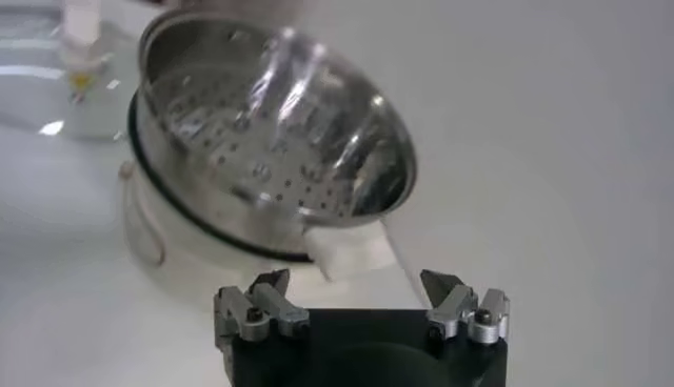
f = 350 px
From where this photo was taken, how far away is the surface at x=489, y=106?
That's 47.9 centimetres.
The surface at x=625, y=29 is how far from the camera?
Around 35.3 centimetres.
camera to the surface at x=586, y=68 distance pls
About 38.0 centimetres from the camera.
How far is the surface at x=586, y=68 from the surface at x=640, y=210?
It's about 16.4 centimetres.
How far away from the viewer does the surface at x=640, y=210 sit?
33.4 centimetres.
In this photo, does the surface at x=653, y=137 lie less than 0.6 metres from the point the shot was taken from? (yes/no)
yes
